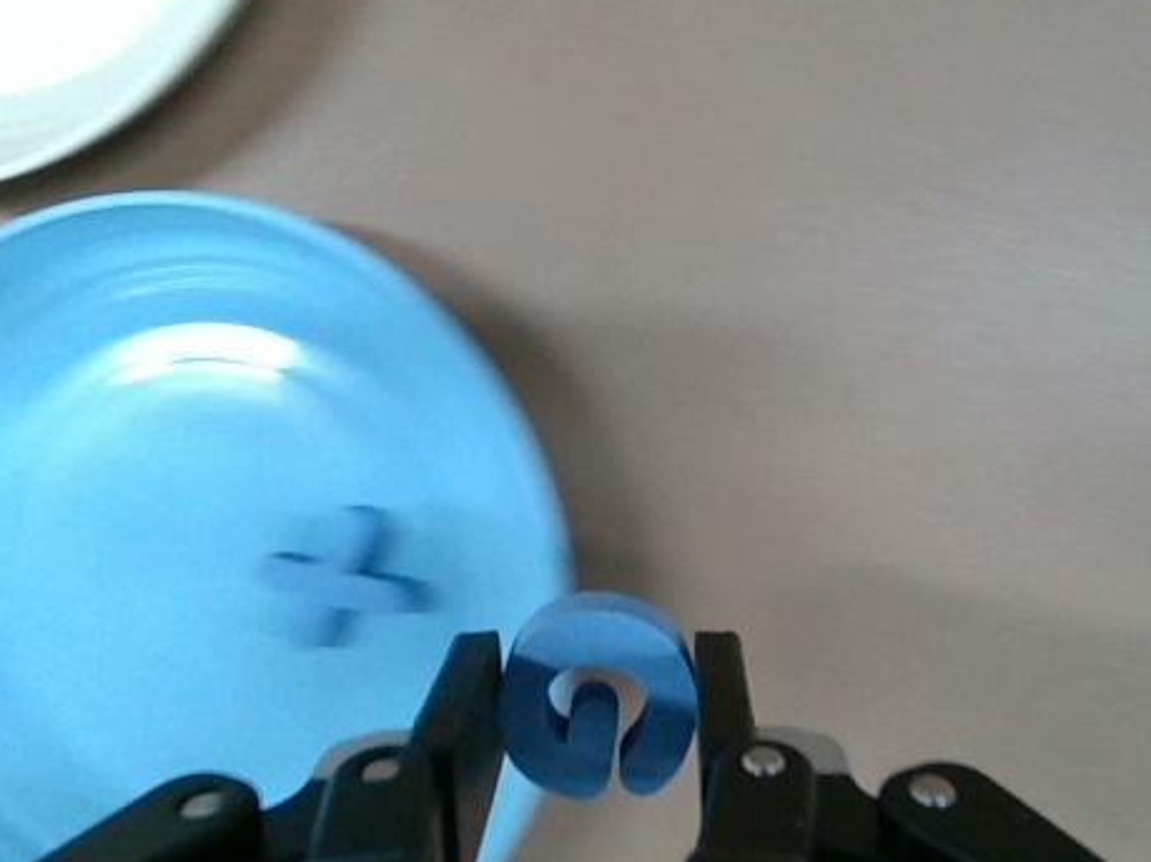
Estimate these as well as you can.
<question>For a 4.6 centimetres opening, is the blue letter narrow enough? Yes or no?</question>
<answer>yes</answer>
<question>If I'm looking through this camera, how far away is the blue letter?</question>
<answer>Somewhere near 15 centimetres.</answer>
